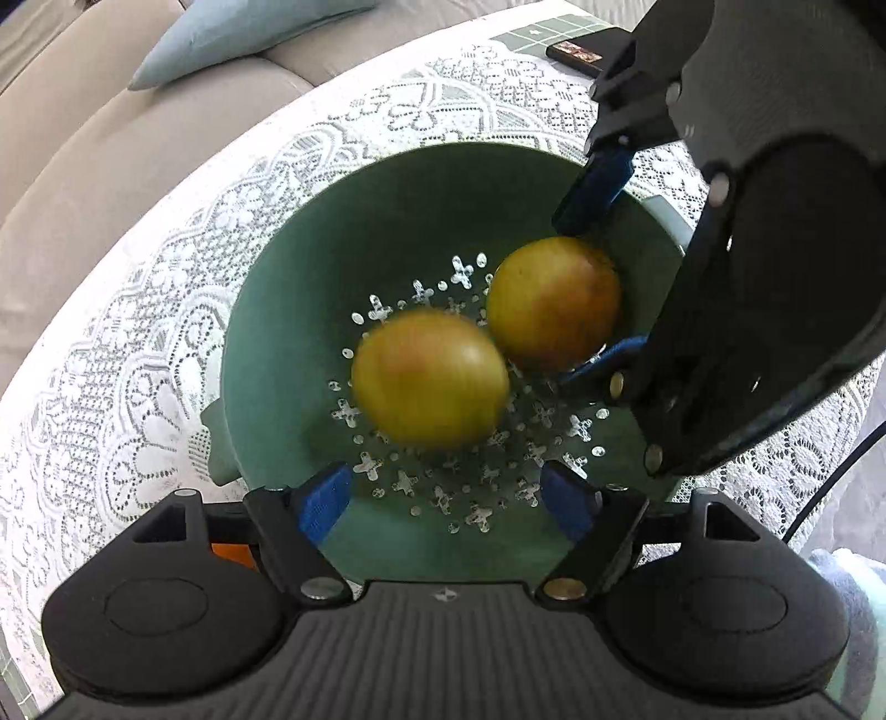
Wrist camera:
the large yellow-green fruit near <429, 376> span across: 6cm
distance from the green bowl near <465, 516> to the large yellow-green fruit near <429, 376>: 8cm
camera proximity the large yellow-green fruit near <429, 376> vs the green bowl: the large yellow-green fruit
